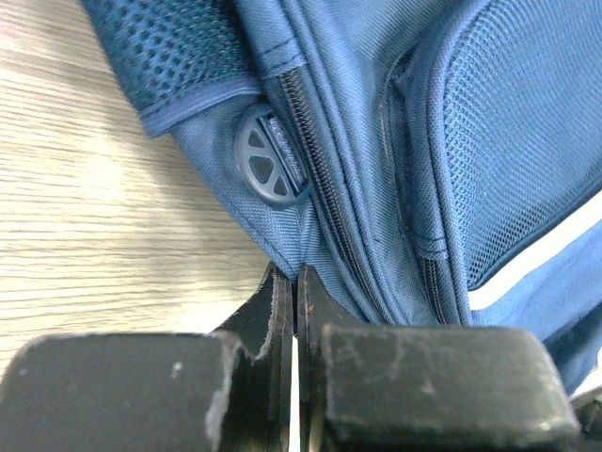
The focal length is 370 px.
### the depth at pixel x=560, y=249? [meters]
approximately 0.161 meters

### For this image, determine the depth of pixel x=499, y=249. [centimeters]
approximately 14.2 centimeters

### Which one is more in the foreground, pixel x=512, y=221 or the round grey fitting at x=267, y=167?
the round grey fitting at x=267, y=167

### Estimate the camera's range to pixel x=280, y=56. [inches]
approximately 4.1 inches

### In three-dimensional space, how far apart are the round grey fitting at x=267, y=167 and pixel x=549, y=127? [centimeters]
approximately 10.8 centimeters

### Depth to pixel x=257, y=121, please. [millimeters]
approximately 115 millimeters

